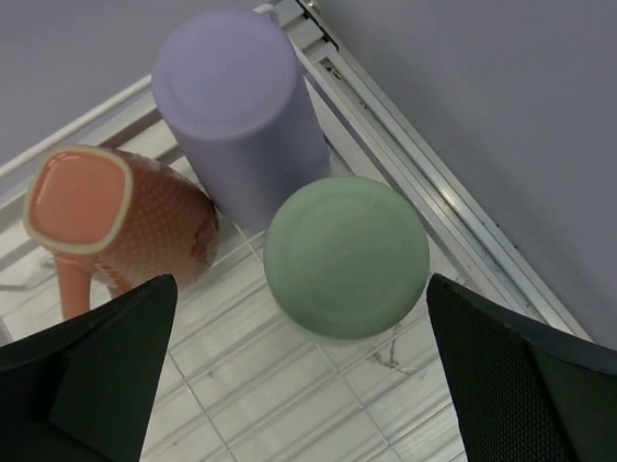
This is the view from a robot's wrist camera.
Turn this picture upside down. Is the light green cup then on the right or left of the salmon mug?
A: left B: right
Answer: A
If you trim the photo inward from its right edge, which gets cut off first, the light green cup or the salmon mug?
A: the light green cup B: the salmon mug
Answer: A
